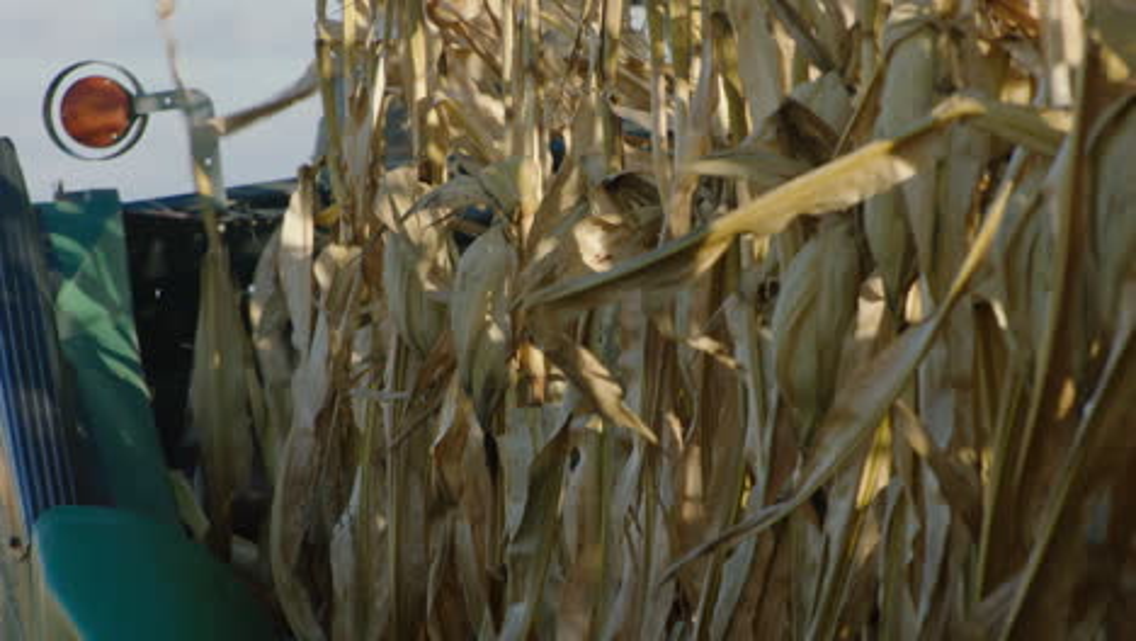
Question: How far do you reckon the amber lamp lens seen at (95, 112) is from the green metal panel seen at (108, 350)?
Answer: 0.55 m

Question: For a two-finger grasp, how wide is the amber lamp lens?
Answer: 0.10 m

